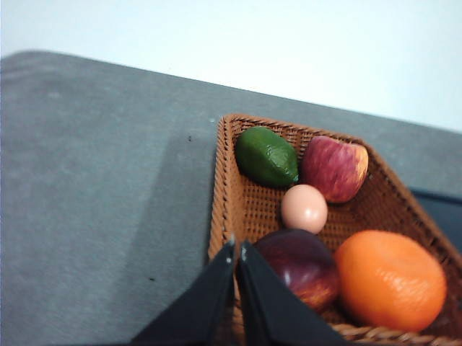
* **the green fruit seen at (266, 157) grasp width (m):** 0.08
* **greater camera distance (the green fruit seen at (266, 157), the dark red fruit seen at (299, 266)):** green fruit
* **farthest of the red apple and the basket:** red apple
